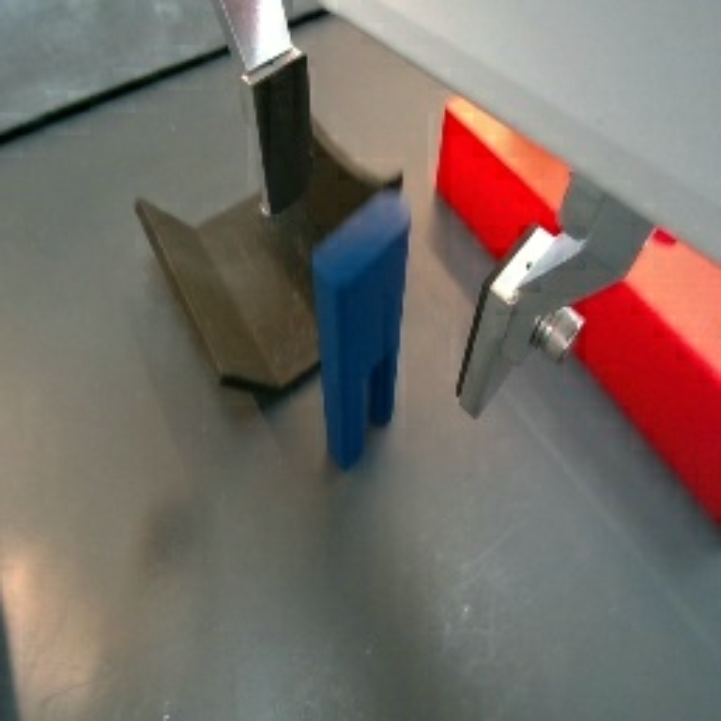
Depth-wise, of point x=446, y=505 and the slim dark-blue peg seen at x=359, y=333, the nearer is the slim dark-blue peg seen at x=359, y=333.
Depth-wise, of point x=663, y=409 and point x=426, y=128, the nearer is point x=663, y=409.
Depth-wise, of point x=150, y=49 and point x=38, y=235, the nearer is point x=38, y=235.
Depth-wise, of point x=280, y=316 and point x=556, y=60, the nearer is point x=556, y=60.
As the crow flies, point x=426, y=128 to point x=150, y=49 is twenty-five centimetres.
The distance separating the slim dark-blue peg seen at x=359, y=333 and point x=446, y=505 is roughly nine centimetres.
